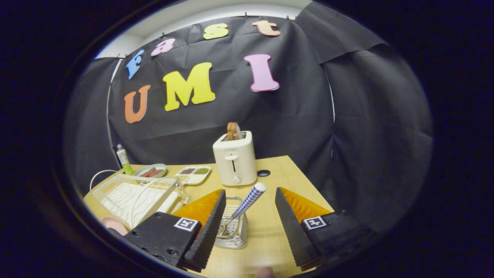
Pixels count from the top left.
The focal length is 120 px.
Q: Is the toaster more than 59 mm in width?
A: Yep.
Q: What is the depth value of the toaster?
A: 350 mm.
